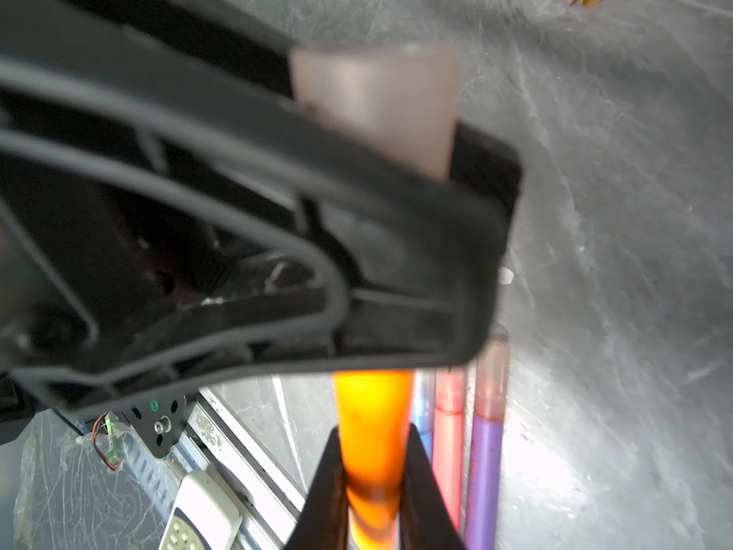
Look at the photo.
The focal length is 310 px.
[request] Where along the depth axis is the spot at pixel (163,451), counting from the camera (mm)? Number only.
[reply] 267
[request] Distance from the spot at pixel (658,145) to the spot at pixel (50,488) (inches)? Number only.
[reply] 24
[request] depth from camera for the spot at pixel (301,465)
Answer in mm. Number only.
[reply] 222
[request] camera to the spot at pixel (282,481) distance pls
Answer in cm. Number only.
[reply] 23
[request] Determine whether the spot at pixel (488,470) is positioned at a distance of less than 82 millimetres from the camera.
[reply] No.
